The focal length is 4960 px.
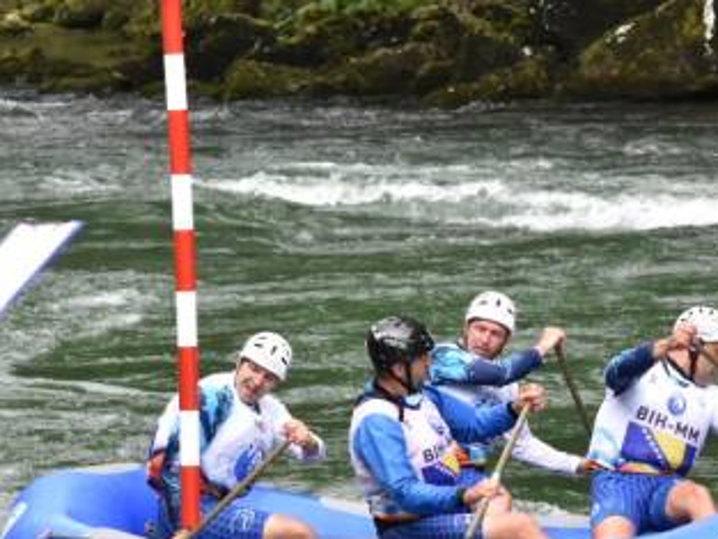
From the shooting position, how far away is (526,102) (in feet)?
136

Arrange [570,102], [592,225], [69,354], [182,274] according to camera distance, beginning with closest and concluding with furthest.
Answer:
[182,274] → [69,354] → [592,225] → [570,102]

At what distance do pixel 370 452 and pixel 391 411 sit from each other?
0.14 meters

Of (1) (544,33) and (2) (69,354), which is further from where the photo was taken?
(1) (544,33)

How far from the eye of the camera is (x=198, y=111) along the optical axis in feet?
142

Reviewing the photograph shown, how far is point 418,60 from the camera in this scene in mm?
43207

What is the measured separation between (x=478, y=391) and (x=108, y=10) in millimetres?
38461

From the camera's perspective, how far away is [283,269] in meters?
28.7

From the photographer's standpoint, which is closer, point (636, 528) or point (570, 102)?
point (636, 528)

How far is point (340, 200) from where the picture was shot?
33208mm

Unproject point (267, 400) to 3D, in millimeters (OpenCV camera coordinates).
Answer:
(-284, 404, 15325)

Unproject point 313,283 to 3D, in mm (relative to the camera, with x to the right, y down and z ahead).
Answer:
(-256, 77, 27617)

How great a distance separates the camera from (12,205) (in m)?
34.0

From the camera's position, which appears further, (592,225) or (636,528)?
(592,225)

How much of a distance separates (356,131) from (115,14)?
14.8 m

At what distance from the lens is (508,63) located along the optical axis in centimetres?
4242

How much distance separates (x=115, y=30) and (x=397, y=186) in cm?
1991

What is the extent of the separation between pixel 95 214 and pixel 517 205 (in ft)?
9.54

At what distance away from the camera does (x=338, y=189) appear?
33.8 m

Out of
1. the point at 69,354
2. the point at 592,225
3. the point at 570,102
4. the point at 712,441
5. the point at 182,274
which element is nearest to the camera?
the point at 182,274

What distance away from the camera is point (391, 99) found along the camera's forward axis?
141 ft

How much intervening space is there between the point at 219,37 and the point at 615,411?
30.5 meters

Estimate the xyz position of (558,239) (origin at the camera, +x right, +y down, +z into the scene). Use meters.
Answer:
(1.19, -0.18, 29.52)
